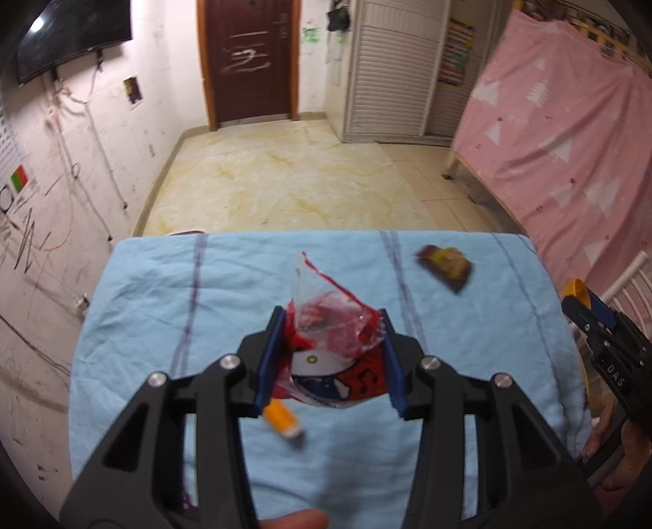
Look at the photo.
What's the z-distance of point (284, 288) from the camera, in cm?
22.5

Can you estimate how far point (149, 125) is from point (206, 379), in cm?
199.0

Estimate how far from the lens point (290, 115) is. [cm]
223.3

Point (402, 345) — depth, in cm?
8.6

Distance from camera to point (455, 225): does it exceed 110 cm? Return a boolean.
true

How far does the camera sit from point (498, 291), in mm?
236

